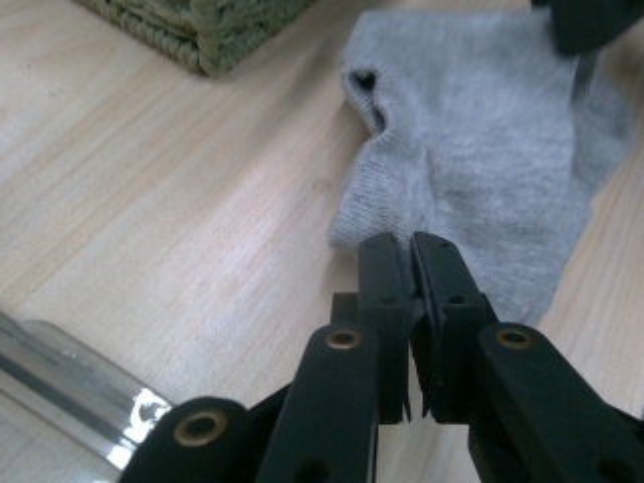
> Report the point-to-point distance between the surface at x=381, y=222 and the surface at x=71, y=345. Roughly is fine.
approx. 76 millimetres
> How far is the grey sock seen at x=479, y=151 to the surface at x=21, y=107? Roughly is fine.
approx. 137 millimetres
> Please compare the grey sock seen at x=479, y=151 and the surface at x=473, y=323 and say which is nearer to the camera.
the surface at x=473, y=323
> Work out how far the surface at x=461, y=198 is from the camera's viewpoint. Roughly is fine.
approx. 121 millimetres
